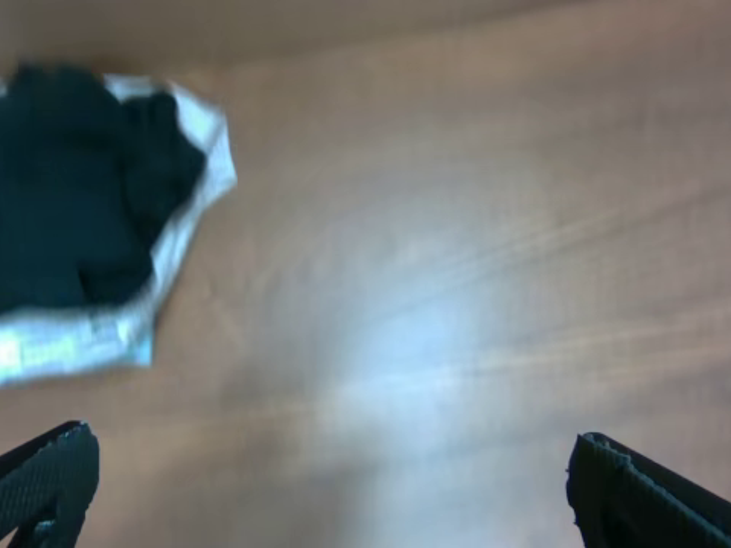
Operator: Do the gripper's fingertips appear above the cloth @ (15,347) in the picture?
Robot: no
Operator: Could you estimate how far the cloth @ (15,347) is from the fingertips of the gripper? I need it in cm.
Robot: 41
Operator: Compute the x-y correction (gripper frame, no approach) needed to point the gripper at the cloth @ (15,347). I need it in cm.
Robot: left 26; down 16
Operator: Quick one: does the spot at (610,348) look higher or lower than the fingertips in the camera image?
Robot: higher
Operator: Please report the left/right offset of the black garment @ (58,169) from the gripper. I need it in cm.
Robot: left 21
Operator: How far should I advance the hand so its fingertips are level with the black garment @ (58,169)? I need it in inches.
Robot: 12
